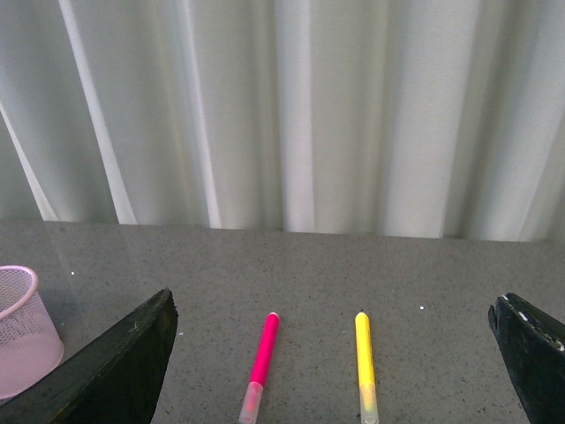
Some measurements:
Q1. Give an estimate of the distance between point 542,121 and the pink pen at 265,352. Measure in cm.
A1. approx 46.3 centimeters

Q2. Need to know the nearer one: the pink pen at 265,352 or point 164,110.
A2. The pink pen at 265,352 is nearer.

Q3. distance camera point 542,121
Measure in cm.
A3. Depth: 50.9 centimeters.

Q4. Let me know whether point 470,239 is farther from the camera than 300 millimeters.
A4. Yep.

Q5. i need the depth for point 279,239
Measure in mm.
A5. 648 millimeters from the camera.

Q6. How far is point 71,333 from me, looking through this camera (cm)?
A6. 47.2 centimeters.

